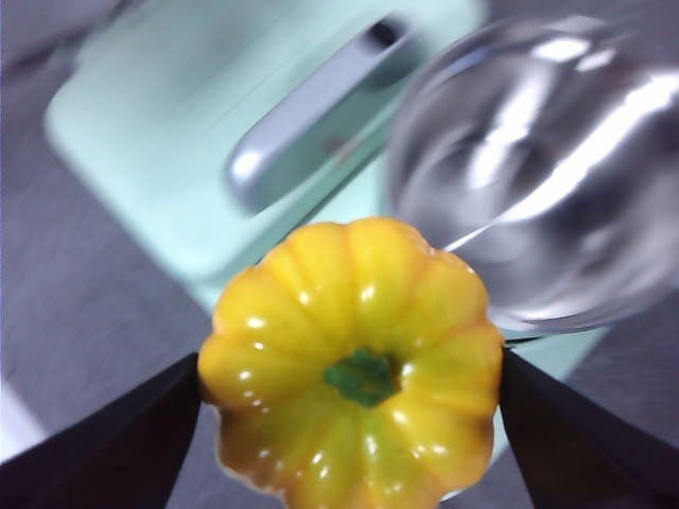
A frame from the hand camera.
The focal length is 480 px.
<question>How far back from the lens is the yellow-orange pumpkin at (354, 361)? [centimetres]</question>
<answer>Close to 9.9 cm.</answer>
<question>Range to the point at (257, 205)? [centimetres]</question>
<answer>Its depth is about 27.1 cm.</answer>
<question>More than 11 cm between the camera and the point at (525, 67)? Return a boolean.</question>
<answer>True</answer>
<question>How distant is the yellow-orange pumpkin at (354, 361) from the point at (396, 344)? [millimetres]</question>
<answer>Around 10 mm, point to point.</answer>
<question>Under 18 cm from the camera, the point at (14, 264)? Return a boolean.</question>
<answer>False</answer>
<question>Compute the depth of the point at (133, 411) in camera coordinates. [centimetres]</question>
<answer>9.1 cm.</answer>
